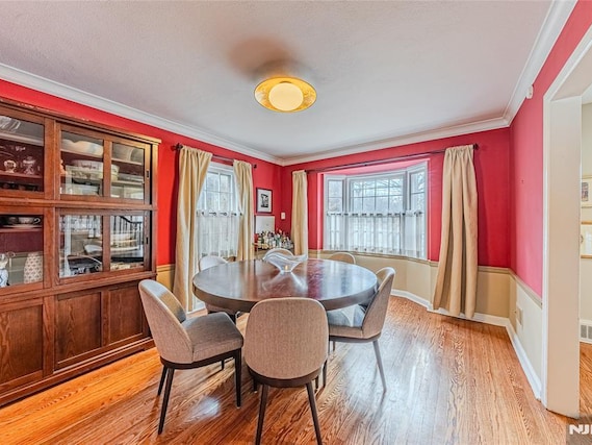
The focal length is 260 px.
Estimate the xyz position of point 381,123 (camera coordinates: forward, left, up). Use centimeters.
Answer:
(310, -101, 117)

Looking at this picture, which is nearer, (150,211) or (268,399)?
(268,399)

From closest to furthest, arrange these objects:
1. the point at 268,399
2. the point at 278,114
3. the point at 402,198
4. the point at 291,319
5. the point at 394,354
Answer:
the point at 291,319 → the point at 268,399 → the point at 394,354 → the point at 278,114 → the point at 402,198

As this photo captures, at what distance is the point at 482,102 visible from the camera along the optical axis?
2.55 meters

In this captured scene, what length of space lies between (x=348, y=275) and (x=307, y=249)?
8.35 ft

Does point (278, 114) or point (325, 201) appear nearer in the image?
point (278, 114)

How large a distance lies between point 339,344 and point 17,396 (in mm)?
2468

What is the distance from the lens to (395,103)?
8.43ft

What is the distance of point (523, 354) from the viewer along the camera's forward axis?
85.6 inches

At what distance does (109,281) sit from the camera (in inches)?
90.0

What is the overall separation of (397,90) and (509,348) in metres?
2.61

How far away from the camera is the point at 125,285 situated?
94.8 inches

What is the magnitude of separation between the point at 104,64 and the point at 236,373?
94.6 inches

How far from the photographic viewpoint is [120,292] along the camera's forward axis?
238cm

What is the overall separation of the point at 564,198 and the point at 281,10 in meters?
2.04

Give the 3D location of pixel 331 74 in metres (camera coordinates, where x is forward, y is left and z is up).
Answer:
(2.05, -0.28, 1.15)

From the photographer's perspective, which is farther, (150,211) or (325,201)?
(325,201)

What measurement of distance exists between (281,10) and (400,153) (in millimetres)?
2787

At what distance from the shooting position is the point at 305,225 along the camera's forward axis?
4.58m

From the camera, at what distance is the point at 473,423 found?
5.16 ft

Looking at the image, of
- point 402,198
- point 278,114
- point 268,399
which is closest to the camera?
point 268,399

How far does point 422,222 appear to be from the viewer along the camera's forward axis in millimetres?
3723

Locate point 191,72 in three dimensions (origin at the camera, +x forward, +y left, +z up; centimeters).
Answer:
(206, 81, 117)
